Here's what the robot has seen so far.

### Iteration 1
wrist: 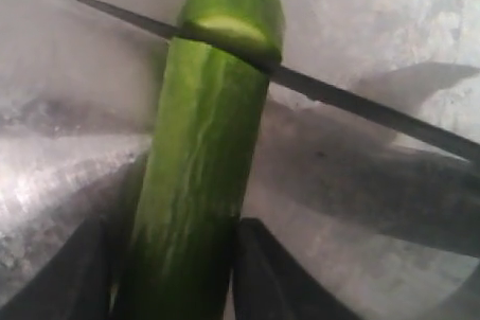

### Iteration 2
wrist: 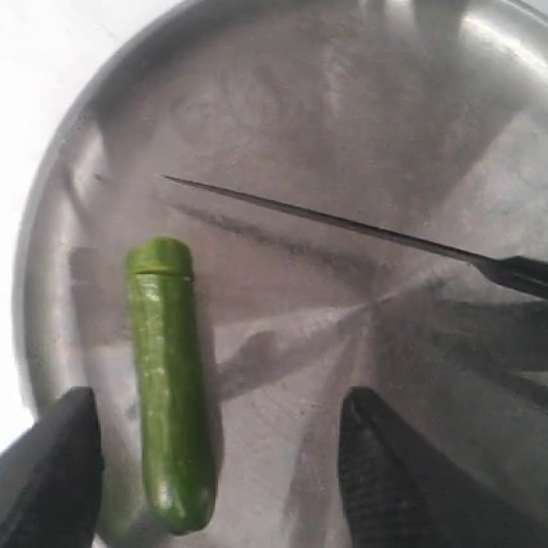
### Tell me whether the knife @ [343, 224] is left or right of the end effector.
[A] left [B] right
B

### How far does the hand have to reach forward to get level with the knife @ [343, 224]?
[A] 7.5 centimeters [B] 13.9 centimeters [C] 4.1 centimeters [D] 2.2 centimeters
B

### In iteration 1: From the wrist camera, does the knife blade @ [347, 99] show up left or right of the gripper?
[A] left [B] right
B

